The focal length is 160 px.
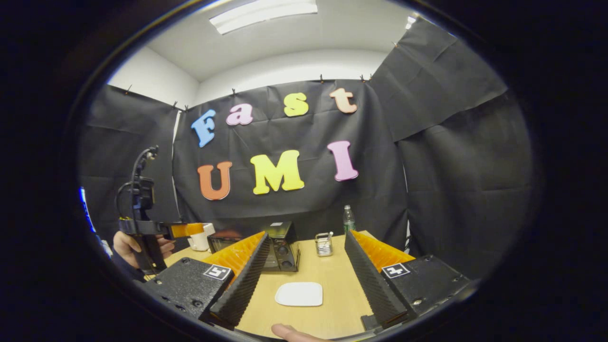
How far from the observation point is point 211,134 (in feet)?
3.631

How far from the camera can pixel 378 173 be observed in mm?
952

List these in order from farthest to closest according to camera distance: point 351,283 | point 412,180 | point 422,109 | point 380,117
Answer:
point 380,117 > point 412,180 > point 422,109 > point 351,283

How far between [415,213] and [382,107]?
95.2 centimetres

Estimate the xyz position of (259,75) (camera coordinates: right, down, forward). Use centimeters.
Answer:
(-67.1, -162.5, 171.7)

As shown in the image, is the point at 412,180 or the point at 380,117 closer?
the point at 412,180

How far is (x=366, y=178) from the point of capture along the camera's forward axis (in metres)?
0.969

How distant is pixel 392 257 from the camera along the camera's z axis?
9.0 centimetres

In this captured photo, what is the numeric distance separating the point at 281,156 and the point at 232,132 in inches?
19.21

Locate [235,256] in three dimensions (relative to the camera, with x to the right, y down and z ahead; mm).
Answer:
(-59, 80, 101)

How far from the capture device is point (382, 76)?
892 millimetres

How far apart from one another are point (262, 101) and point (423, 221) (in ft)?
5.278

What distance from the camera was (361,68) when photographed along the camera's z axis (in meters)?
1.606

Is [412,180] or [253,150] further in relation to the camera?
[253,150]

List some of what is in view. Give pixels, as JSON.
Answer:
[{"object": "small wire caddy", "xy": [324, 243]}]

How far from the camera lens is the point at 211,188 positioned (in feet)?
3.315

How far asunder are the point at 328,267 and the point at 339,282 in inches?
4.80

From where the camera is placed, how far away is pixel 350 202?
0.952 meters
